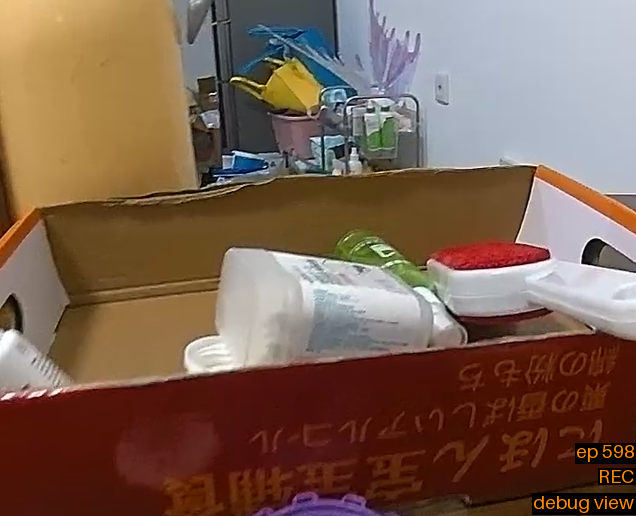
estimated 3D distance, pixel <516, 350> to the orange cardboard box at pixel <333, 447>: 63 mm
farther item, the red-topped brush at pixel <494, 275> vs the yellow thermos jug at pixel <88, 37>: the yellow thermos jug
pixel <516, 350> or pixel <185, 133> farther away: pixel <185, 133>
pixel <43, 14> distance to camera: 356 mm
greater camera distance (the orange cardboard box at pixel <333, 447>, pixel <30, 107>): pixel <30, 107>
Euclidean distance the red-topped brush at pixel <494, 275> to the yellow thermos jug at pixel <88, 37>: 281 mm
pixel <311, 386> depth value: 175 mm
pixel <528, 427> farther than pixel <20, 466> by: 26 mm
